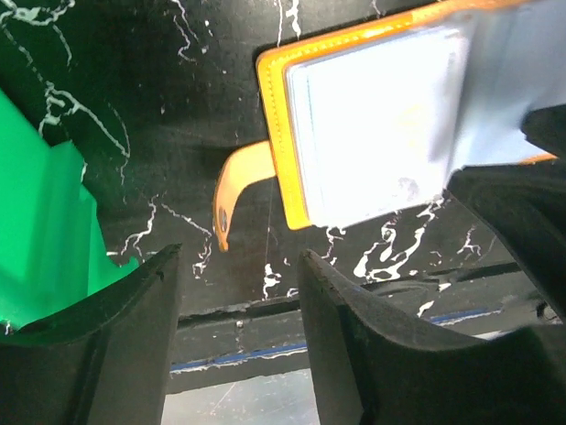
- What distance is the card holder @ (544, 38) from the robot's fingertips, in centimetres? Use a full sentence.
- The separation between the fingertips and the card holder @ (544, 38) measures 14.2 centimetres.
